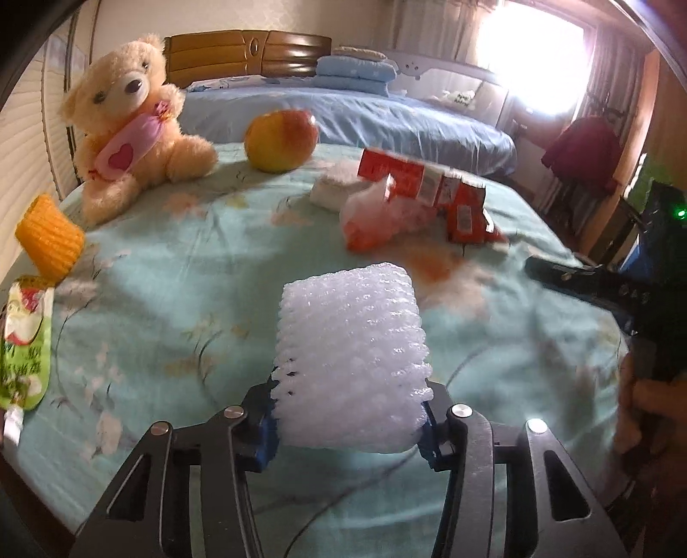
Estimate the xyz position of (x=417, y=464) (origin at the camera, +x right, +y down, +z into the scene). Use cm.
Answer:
(3.8, 9.1, 11.7)

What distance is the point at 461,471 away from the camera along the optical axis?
0.176ft

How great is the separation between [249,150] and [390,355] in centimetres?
30.0

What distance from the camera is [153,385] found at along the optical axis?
0.389 feet

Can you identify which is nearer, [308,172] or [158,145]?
[158,145]

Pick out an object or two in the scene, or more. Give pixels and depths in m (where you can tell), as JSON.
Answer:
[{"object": "teddy bear", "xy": [129, 125]}, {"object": "green pouch", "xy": [24, 348]}, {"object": "teal floral tablecloth", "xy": [180, 266], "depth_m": 0.184}, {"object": "white foam fruit net", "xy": [350, 361]}, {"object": "apple", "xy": [281, 140], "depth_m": 0.258}, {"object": "orange foam net", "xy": [50, 241]}]

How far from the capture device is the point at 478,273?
234 millimetres

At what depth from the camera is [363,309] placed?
0.346 feet

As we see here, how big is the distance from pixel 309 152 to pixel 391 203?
0.152 m

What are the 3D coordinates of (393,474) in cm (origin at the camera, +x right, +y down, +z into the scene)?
(2.4, 9.3, 11.3)

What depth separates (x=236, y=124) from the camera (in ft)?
1.460

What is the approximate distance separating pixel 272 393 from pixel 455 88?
2245mm

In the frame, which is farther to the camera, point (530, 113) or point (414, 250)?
point (530, 113)

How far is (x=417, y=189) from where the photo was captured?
210 mm

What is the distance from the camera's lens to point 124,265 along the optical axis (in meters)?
0.172

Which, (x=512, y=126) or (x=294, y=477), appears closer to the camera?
(x=294, y=477)

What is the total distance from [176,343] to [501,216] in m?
0.420

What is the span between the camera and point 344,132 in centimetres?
46.5
